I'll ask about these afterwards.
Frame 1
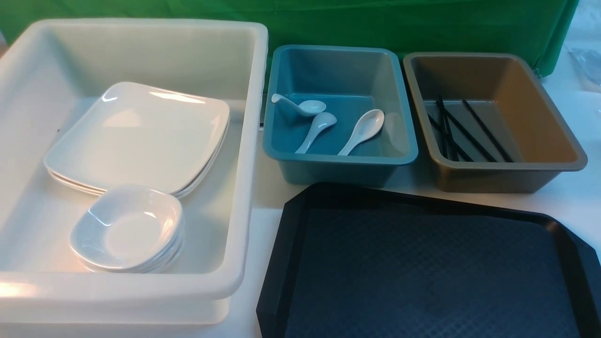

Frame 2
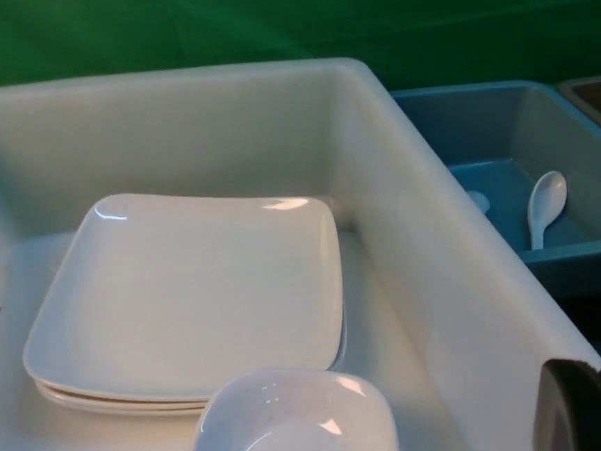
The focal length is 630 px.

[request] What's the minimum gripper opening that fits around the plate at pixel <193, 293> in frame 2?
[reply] approx. 244 millimeters
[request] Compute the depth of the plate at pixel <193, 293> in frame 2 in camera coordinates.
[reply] approx. 549 millimeters
